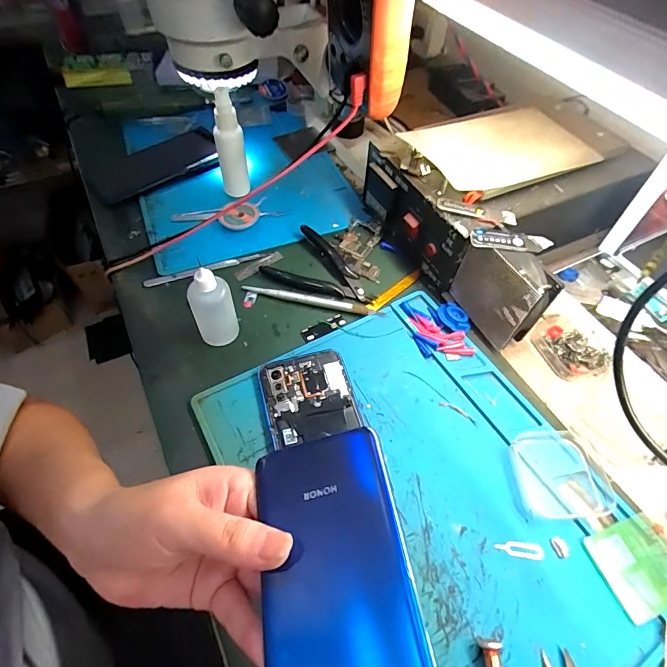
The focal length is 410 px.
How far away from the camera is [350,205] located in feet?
1.669

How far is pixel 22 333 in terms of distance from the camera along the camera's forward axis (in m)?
1.208

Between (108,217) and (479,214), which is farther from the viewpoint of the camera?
(108,217)

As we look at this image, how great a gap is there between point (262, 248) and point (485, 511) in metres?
0.336

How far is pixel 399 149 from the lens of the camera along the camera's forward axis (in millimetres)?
432

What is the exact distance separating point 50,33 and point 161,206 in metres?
0.504

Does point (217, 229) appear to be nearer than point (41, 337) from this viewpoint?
Yes

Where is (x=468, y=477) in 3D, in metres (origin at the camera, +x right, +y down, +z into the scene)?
(0.104, 0.112, 0.317)

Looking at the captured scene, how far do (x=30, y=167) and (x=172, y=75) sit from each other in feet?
1.523

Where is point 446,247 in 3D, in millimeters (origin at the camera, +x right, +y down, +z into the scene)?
(105, -80, 381)

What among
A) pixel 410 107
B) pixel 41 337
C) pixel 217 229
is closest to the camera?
pixel 217 229

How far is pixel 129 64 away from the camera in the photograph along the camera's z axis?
0.667 meters

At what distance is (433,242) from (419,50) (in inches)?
19.02

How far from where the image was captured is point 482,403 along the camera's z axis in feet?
1.164

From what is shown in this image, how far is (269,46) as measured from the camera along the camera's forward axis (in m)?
0.404

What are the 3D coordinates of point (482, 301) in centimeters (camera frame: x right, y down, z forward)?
(13.7, -3.0, 37.6)

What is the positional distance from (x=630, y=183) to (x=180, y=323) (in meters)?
0.462

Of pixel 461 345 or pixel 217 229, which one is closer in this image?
pixel 461 345

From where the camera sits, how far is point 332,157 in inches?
22.31

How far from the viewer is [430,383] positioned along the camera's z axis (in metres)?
0.363

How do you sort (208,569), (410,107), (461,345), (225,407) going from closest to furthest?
(208,569) < (225,407) < (461,345) < (410,107)

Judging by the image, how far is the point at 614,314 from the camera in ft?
1.370

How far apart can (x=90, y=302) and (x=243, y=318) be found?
3.477 ft
